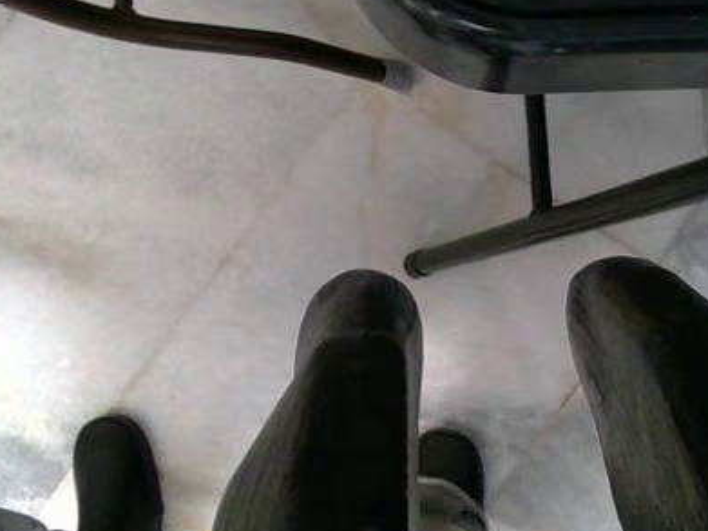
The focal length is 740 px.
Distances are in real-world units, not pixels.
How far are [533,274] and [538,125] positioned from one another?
188 mm

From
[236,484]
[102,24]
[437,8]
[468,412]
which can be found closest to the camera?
[236,484]

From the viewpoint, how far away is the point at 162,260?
68.2cm

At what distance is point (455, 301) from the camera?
2.105 ft

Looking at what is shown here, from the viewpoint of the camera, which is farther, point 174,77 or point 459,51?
point 174,77

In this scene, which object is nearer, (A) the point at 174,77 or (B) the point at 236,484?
(B) the point at 236,484

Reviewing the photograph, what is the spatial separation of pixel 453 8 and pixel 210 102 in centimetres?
48.5

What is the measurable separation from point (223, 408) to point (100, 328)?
0.136 metres

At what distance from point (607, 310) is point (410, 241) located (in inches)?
22.04

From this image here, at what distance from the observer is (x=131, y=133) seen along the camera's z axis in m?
0.700

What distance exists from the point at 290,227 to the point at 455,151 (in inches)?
6.40

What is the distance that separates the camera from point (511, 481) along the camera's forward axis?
2.046 ft

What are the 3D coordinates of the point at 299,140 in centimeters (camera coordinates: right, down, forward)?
(-4.9, -11.3, 67.4)

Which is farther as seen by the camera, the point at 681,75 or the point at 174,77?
the point at 174,77

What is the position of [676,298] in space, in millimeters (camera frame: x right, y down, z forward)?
(37, 4, 82)

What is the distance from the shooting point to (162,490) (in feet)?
2.171

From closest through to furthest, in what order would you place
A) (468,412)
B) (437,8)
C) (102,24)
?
(437,8) → (102,24) → (468,412)

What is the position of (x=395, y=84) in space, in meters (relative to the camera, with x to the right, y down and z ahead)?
(0.038, -0.164, 0.663)

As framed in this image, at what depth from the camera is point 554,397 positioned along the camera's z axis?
62.5 cm

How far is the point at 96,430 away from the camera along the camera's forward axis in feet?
2.181

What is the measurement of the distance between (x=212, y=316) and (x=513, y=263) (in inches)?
10.71

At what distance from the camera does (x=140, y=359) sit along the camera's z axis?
26.60 inches

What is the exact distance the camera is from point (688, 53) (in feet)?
0.758
